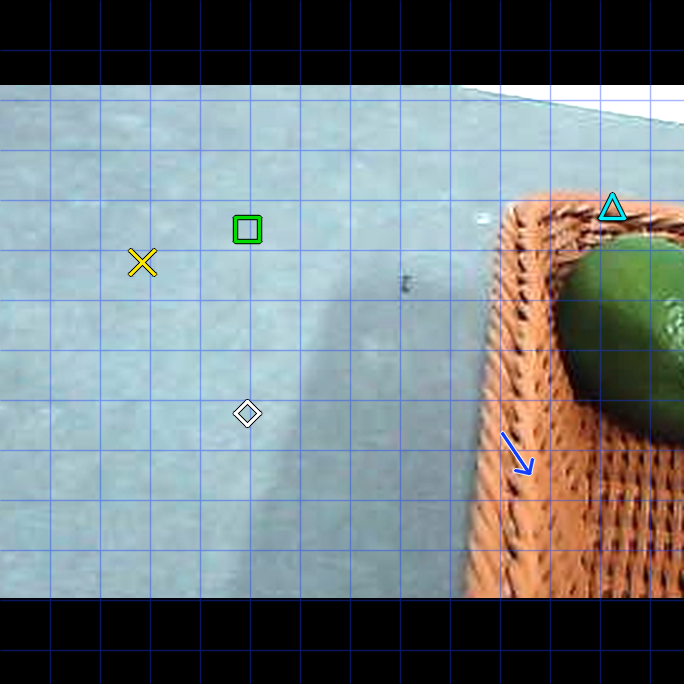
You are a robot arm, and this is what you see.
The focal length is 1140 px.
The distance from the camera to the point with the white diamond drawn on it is 0.385 metres.
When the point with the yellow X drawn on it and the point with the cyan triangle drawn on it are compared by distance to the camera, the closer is the point with the cyan triangle drawn on it.
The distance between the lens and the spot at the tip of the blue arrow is 0.252 metres.
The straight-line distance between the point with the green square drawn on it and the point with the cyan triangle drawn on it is 0.172 metres.
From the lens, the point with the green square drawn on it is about 0.510 metres away.
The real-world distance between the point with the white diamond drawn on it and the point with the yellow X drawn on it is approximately 0.114 metres.
